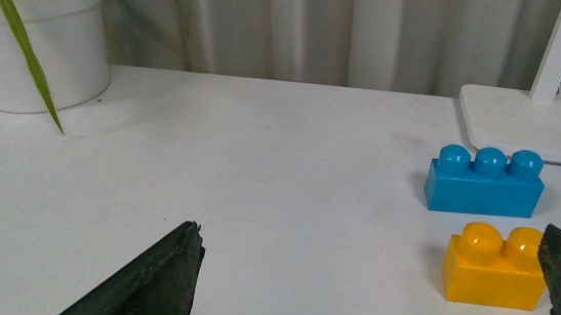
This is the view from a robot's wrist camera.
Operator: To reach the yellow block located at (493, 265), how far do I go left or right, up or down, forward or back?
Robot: About 10.1 cm right, 12.9 cm down and 12.2 cm forward.
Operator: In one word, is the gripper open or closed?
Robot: Open
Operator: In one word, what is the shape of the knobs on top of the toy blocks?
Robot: Round
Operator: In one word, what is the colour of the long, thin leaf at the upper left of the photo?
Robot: Green
